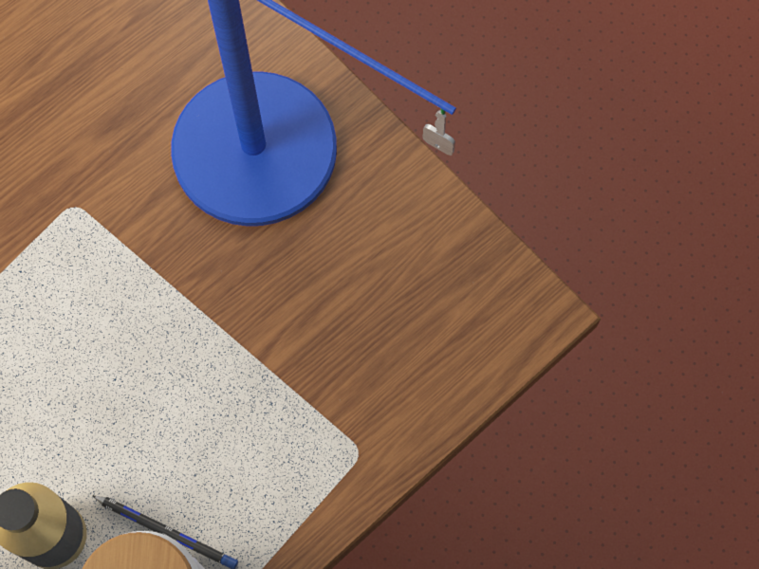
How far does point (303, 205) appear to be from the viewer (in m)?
1.190

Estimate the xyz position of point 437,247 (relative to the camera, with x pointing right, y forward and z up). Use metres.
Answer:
(0.050, 1.190, 0.032)

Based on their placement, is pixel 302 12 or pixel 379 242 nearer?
pixel 379 242

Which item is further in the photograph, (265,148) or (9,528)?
(265,148)

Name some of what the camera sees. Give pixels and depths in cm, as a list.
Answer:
- bottle (41, 526): 100.9 cm
- pen (168, 531): 110.4 cm

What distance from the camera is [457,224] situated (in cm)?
119.7

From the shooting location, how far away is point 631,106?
2004mm

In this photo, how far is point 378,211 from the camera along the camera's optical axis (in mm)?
1201

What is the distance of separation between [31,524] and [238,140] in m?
0.387

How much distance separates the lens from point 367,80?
6.619ft

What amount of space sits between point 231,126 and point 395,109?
814 millimetres

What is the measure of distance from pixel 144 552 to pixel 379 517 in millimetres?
228

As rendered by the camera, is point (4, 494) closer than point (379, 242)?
Yes

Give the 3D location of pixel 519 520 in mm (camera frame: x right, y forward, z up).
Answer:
(183, 1813, -309)

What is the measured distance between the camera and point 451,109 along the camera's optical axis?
904 millimetres

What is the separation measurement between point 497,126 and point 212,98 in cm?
83.8

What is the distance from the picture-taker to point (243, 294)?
1.177 metres

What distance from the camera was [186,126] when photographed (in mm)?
1211
